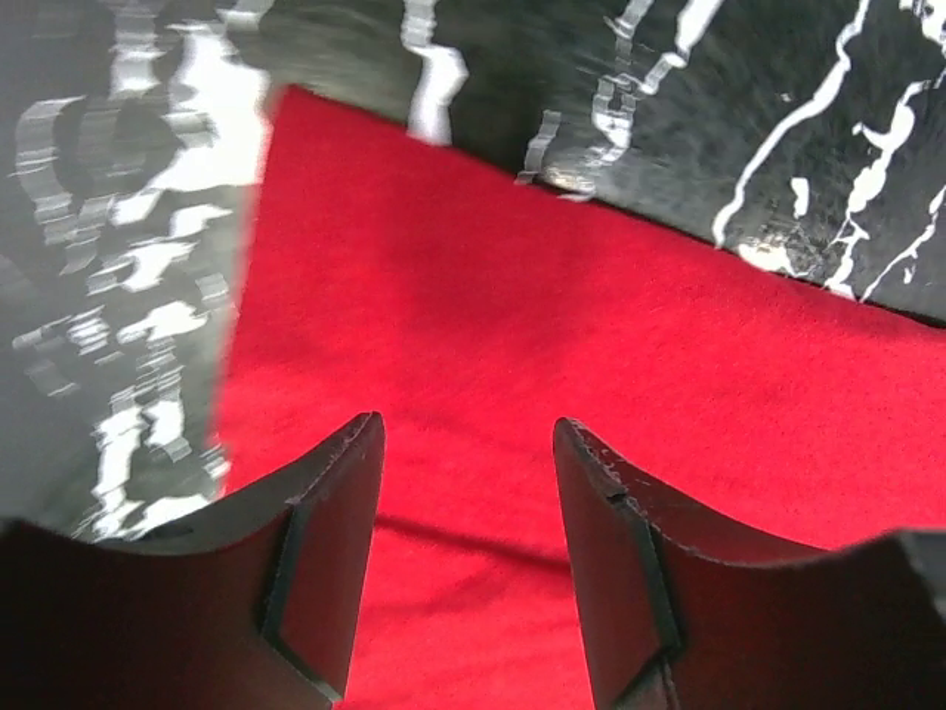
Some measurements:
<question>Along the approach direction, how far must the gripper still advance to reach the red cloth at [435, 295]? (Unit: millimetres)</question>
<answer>46 mm</answer>
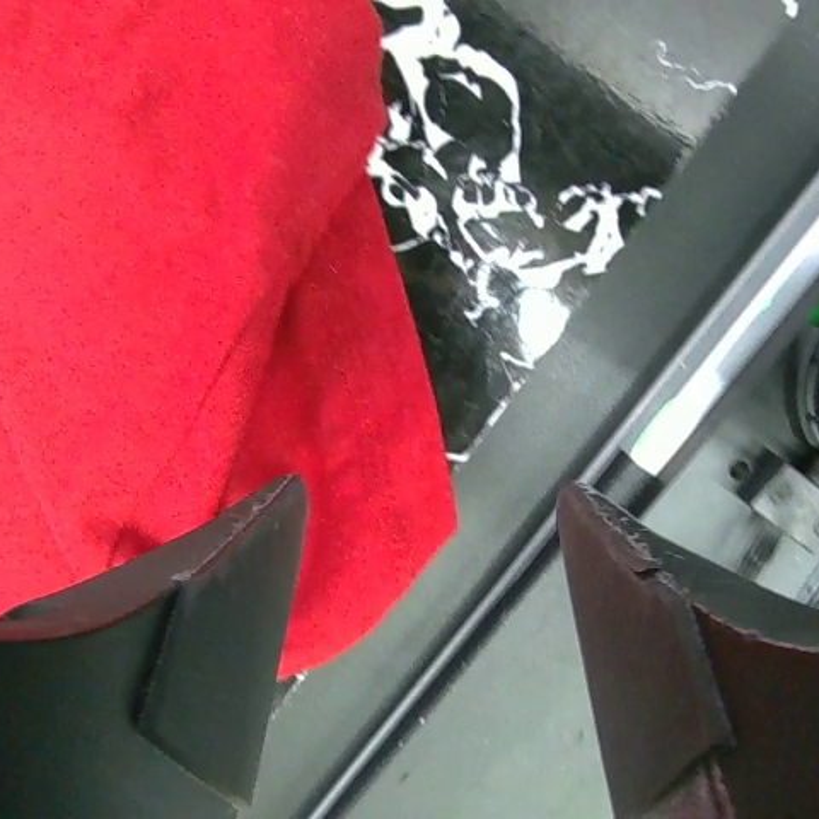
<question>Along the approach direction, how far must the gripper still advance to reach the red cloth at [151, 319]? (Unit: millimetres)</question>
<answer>58 mm</answer>
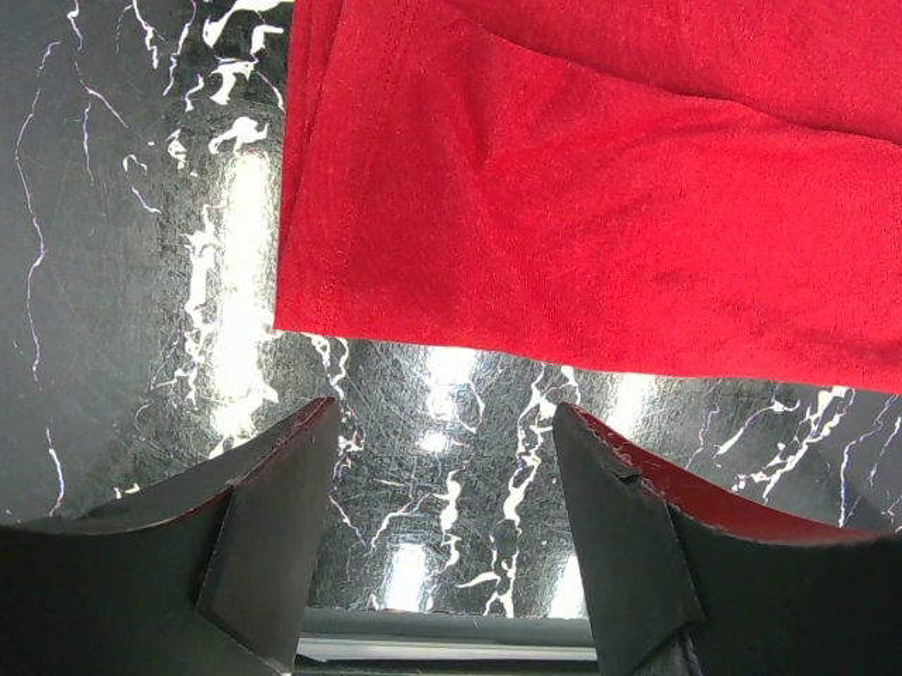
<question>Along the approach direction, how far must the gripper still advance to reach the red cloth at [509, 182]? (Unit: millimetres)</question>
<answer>115 mm</answer>
